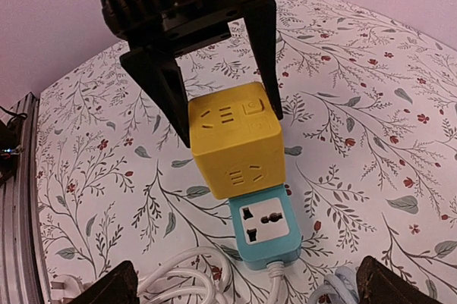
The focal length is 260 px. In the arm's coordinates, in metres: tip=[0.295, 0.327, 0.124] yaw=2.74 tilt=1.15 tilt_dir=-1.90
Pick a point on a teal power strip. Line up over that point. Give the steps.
Teal power strip: at (266, 231)
Going straight down, the gripper lands at: (270, 301)
Offset right in the image ≈ 0.001 m
Offset up in the image ≈ 0.053 m
Image right, in the arm's axes = (cos(yaw), sin(yaw)) = (cos(2.74), sin(2.74)) = (-0.920, 0.391)
Image up, in the arm's axes = (-sin(yaw), cos(yaw)) = (-0.391, -0.920)
Move = offset right × image right + offset up × image up = 0.001 × (-0.920, 0.391) + 0.053 × (-0.391, -0.920) = (-0.022, -0.048) m
New position = tip + move = (0.295, 0.327) + (-0.022, -0.048) = (0.273, 0.279) m
Length of the move = √((-0.022)² + (-0.048)²) = 0.053 m
Already lined up (within 0.02 m)? 0.053 ≥ 0.02, so no
